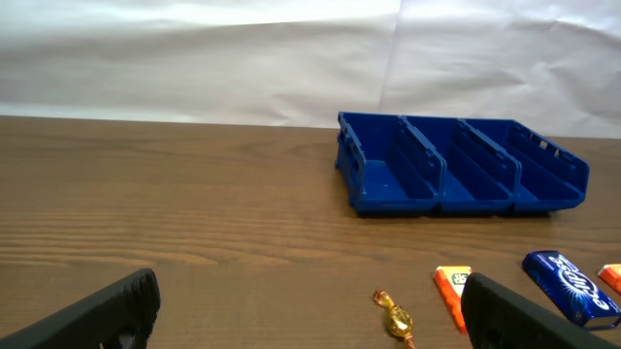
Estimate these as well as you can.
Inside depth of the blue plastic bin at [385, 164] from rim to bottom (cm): 7.8
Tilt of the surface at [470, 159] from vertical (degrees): 2
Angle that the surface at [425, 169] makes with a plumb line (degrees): 5
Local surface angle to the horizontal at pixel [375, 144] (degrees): 86
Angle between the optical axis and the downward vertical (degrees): 58
